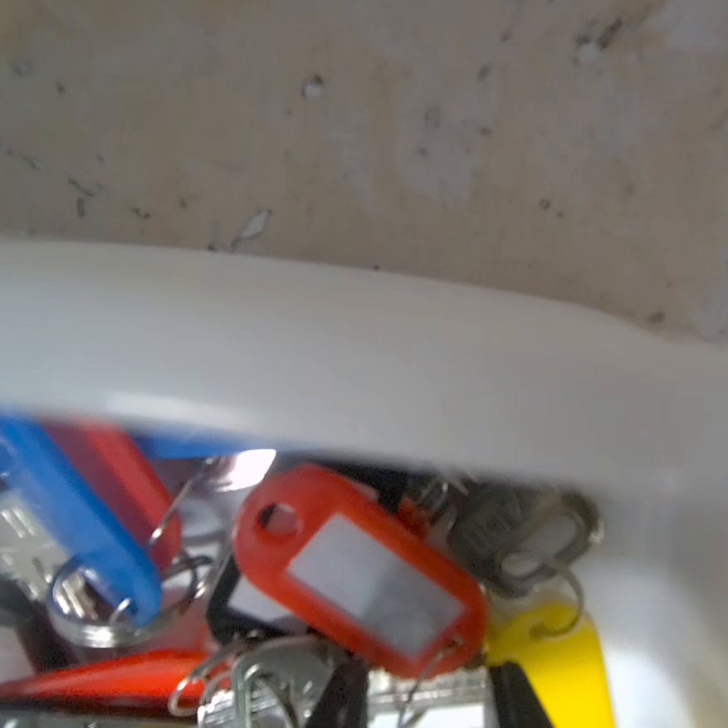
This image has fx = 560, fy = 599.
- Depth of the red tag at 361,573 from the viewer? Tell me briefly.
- Close to 8.9 cm.
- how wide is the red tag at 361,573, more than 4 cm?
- Nope.
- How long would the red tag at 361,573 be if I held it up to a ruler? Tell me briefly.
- 4.6 cm.
